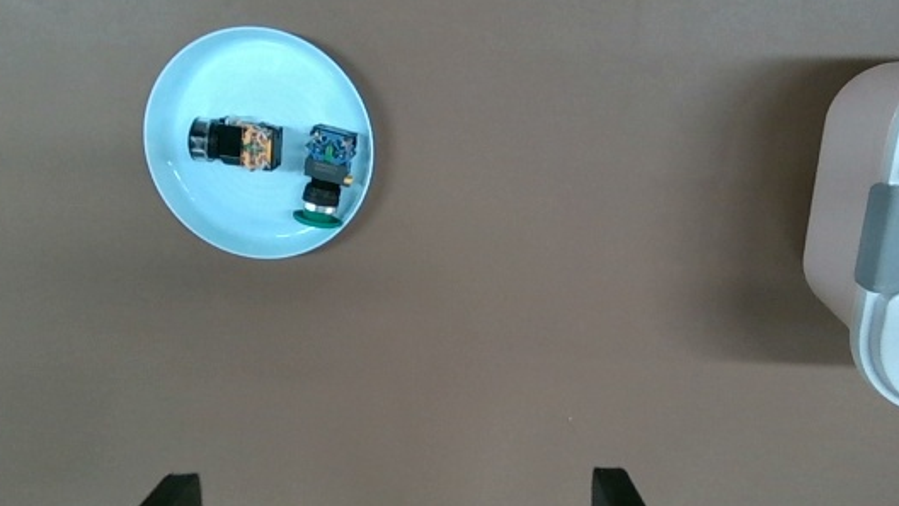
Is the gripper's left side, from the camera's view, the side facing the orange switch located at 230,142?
Yes

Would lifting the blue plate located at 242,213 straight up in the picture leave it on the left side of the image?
Yes

